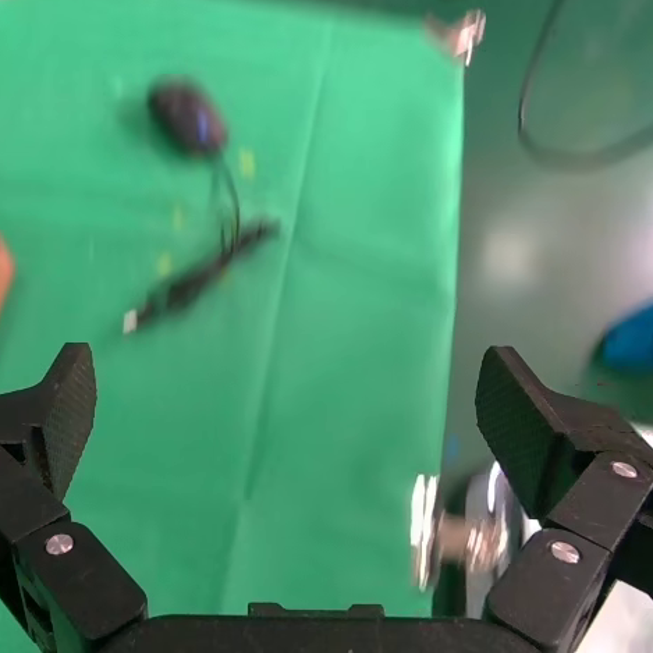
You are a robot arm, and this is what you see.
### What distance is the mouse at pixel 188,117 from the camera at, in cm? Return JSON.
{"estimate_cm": 57}

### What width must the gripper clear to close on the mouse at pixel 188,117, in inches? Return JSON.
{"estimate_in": 2}

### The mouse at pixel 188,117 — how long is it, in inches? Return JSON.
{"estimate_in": 4}

